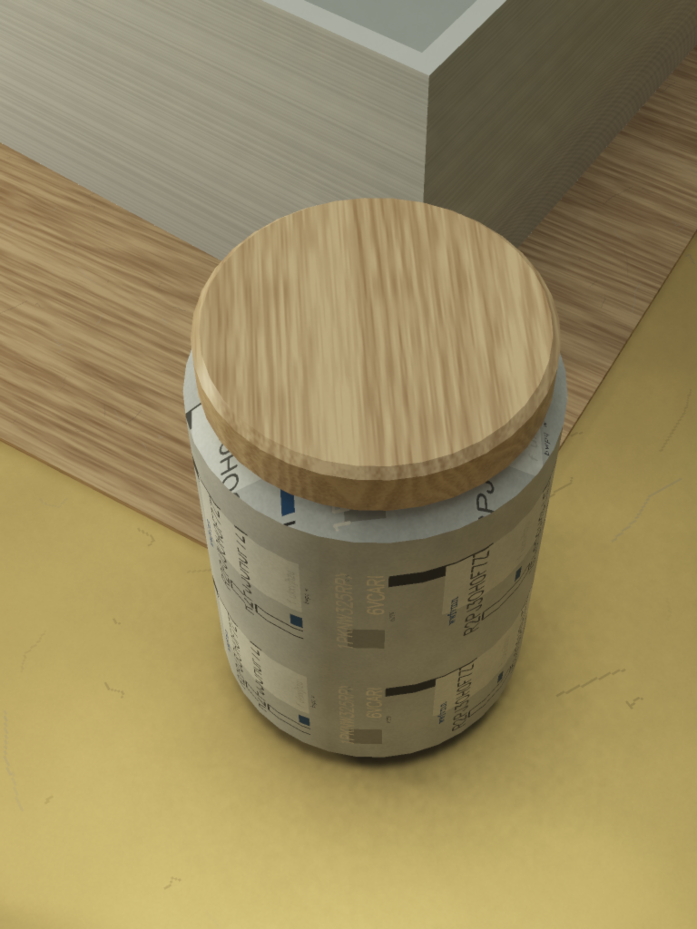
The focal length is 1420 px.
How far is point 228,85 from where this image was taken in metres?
0.429

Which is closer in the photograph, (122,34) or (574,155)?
(122,34)

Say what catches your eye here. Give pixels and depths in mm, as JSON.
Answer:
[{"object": "jar", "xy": [374, 466], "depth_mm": 283}]

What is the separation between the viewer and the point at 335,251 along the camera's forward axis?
1.041 feet

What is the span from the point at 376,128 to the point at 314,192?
0.044 metres

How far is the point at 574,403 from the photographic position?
1.518ft

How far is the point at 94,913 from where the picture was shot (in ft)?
1.214

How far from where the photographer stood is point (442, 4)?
578 mm

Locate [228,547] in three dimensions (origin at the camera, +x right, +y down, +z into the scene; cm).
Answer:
(-2.8, 1.9, 33.0)

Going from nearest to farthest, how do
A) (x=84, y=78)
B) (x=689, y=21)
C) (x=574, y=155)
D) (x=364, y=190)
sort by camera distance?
(x=364, y=190) < (x=84, y=78) < (x=574, y=155) < (x=689, y=21)

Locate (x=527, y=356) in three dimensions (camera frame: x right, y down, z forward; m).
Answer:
(0.038, -0.023, 0.299)

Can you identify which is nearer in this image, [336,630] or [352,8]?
[336,630]

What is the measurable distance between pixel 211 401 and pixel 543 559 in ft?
0.547

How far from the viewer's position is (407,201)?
0.326 metres

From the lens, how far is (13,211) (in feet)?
1.691

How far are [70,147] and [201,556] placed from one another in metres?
0.170

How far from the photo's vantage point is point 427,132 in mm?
391

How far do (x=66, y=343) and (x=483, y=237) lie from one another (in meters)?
0.203
